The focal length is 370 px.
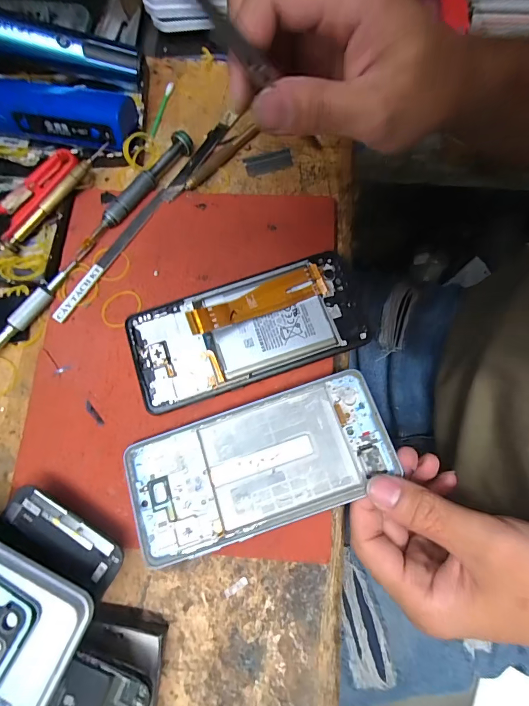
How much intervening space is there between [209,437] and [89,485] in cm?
8.2

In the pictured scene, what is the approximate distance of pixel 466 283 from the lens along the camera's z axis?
0.804 metres

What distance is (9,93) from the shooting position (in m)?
0.272

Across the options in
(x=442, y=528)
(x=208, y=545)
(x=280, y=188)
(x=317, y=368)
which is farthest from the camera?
(x=280, y=188)

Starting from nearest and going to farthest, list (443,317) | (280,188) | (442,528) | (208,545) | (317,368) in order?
(442,528), (208,545), (317,368), (280,188), (443,317)

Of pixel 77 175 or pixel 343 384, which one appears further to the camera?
pixel 77 175

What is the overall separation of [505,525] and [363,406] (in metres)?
0.091

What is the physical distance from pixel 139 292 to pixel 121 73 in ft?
0.597

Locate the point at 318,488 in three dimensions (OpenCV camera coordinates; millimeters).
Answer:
(32, 81, 217)

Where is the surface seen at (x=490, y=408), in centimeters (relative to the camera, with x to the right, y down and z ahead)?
(18.7, 4.6, 30.2)

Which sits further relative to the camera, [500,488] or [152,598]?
[500,488]

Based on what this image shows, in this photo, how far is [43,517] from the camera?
0.207 m

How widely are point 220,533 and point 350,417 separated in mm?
103

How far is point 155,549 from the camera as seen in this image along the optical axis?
21.4 centimetres

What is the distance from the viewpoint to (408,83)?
0.174 meters

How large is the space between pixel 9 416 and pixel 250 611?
0.201 meters

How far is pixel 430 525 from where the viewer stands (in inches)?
7.40

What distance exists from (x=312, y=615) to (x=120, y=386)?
18.5 centimetres

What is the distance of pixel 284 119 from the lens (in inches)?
6.85

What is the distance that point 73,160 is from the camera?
0.273 metres

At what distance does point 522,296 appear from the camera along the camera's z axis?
29.3 cm

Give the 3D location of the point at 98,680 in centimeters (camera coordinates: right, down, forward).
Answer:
(-8.7, 17.1, 19.2)
